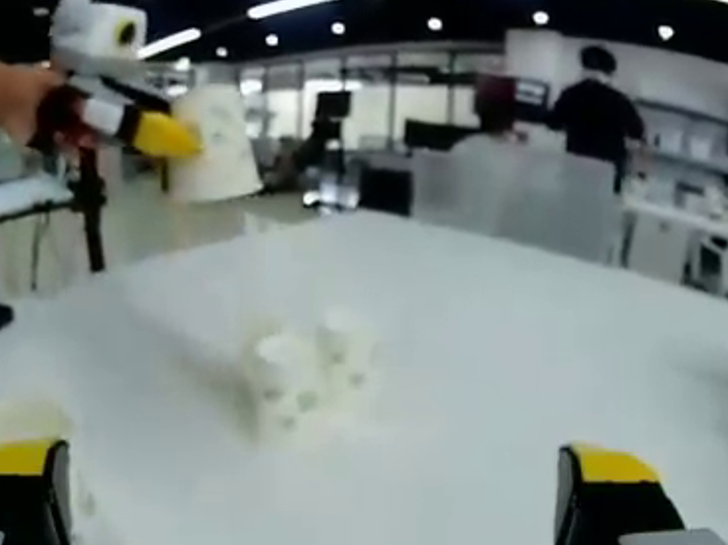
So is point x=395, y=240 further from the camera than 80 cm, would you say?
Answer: Yes
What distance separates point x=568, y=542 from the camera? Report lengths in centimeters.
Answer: Approximately 7.0 cm.
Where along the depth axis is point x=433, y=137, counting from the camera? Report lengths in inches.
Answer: It's roughly 204.3 in from the lens.
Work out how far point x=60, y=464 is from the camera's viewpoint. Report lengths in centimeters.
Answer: 8.0 cm or so.
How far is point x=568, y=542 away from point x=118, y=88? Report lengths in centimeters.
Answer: Roughly 41.2 cm.
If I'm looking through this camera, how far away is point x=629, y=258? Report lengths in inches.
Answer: Approximately 91.3 in.
